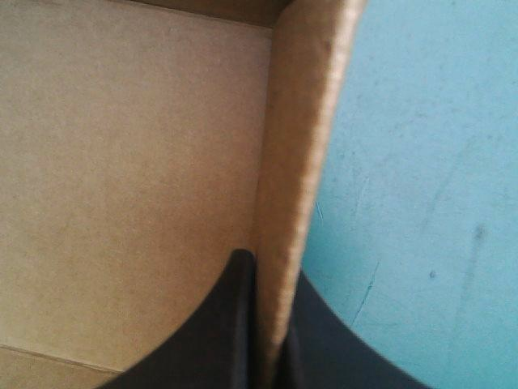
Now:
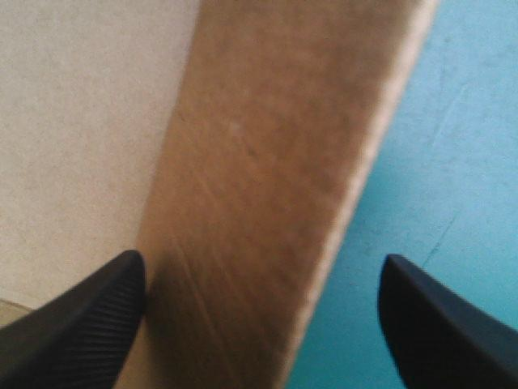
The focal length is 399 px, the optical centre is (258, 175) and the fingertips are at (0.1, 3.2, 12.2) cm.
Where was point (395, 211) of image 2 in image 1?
[340, 261]
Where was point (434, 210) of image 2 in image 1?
[364, 258]
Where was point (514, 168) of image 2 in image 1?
[408, 227]
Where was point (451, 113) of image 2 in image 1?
[363, 195]
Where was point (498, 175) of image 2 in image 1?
[399, 232]
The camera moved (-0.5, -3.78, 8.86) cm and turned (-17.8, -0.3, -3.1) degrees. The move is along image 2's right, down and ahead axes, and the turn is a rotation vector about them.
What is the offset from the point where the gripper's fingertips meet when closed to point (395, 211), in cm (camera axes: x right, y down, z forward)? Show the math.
In image 1: (340, 261)
Lens distortion: small
With the camera's turn undone = (340, 261) rotated by (17.8, 0.3, 3.1) degrees = (339, 140)
Parallax in y = 140 - 211 = -71 px
Pixels from centre = 140 - 175 = -35 px
Depth = (focal length * move down - pixels from centre * move ahead) / parallax = (399 * (-3.78) - (-35) * 8.86) / (-71) = (-1508.22 - (-310.1)) / (-71) = -1198.12 / (-71) = 16.9 cm
Right of the camera = (x - centre x) * depth / focal length = (395 - 258) * 16.9 / 399 = 5.8 cm
Down from the camera = (y - centre y) * depth / focal length = (211 - 175) * 16.9 / 399 = 1.5 cm
From the fingertips = (right, down, depth) - fingertips = (5.8, 1.5, 16.9) - (0.1, 3.2, 12.2) = (5.7, -1.7, 4.7) cm
Is that point where the fingertips would close? no
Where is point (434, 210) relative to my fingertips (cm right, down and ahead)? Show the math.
In image 1: (364, 258)
Lens distortion: small
With the camera's turn undone = (364, 258) rotated by (17.8, 0.3, 3.1) degrees = (363, 138)
Parallax in y = 138 - 210 = -72 px
Pixels from centre = 138 - 175 = -37 px
Depth = (focal length * move down - pixels from centre * move ahead) / parallax = (399 * (-3.78) - (-37) * 8.86) / (-72) = (-1508.22 - (-327.82)) / (-72) = -1180.4 / (-72) = 16.4 cm
Right of the camera = (x - centre x) * depth / focal length = (434 - 258) * 16.4 / 399 = 7.2 cm
Down from the camera = (y - centre y) * depth / focal length = (210 - 175) * 16.4 / 399 = 1.4 cm
From the fingertips = (right, down, depth) - fingertips = (7.2, 1.4, 16.4) - (0.1, 3.2, 12.2) = (7.1, -1.8, 4.2) cm
Is that point where the fingertips would close? no
